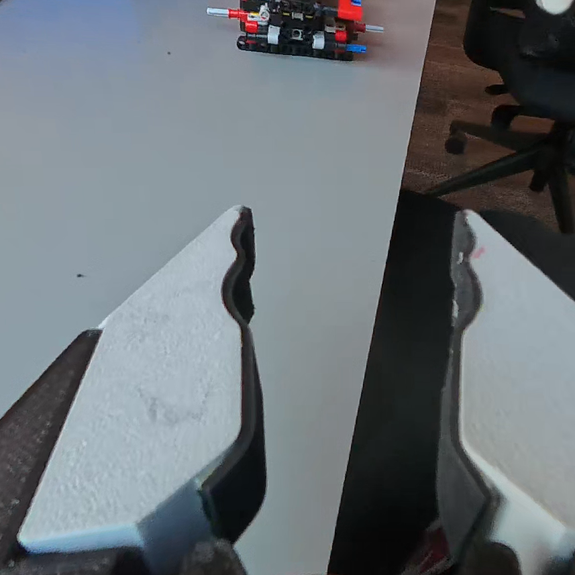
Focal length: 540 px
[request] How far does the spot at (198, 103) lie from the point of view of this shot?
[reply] 13.5 inches
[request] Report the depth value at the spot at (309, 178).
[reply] 11.6 inches
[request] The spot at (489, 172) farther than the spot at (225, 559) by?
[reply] 48.3 inches
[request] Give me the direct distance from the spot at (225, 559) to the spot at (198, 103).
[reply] 12.6 inches
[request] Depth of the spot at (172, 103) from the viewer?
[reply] 13.5 inches
